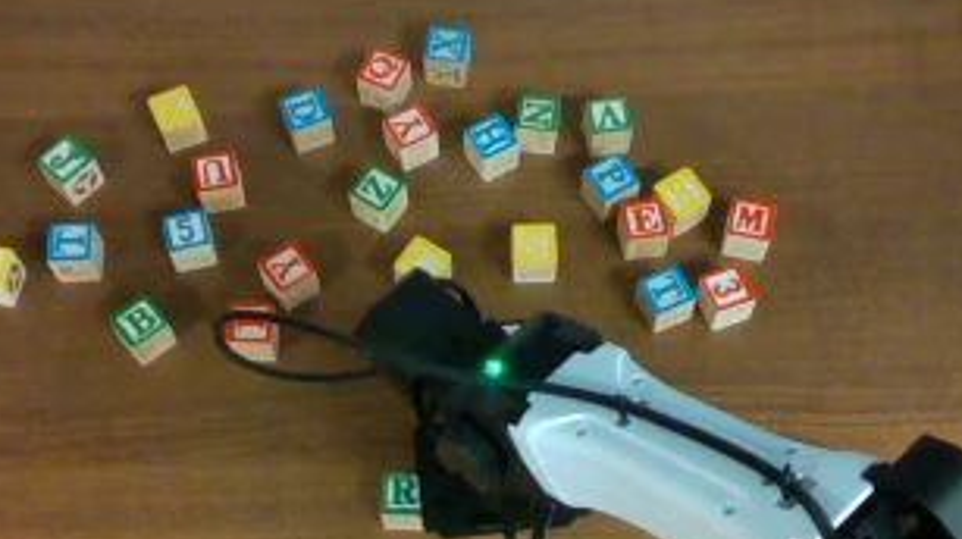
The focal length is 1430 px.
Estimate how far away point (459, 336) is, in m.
0.729
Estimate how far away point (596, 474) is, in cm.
61.1
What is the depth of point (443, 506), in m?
0.830
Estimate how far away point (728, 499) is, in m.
0.539
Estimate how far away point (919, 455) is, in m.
0.505
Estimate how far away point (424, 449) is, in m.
0.838
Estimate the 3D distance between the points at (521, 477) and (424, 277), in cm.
12.7
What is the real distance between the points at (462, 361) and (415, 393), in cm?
4.0
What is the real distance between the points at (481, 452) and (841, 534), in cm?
20.4
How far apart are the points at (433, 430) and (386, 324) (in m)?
0.125
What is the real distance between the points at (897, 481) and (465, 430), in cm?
22.5
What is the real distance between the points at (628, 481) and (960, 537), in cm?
14.2
